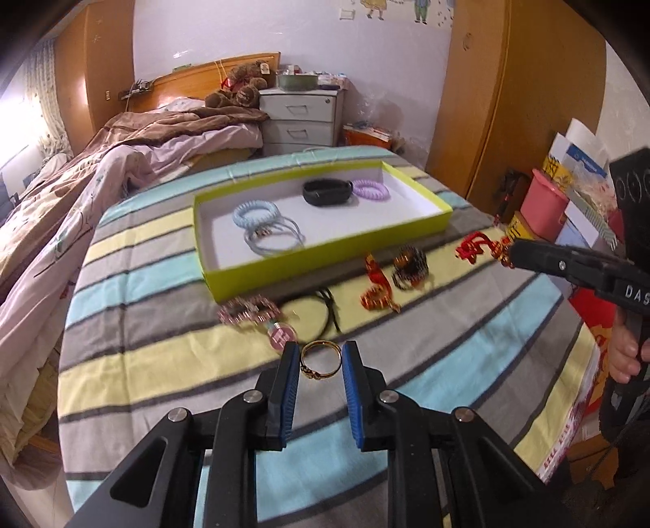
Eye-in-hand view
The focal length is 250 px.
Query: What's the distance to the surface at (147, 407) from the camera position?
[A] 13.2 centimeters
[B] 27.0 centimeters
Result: A
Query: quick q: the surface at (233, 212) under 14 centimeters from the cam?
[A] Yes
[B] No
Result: B
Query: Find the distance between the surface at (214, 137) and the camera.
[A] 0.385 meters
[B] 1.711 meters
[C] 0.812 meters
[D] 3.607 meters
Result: C
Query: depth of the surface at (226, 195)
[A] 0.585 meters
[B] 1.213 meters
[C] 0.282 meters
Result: C
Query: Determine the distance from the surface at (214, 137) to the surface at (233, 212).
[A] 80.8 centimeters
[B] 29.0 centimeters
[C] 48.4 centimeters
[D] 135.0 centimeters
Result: A
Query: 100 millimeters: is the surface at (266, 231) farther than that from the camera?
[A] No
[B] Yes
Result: B
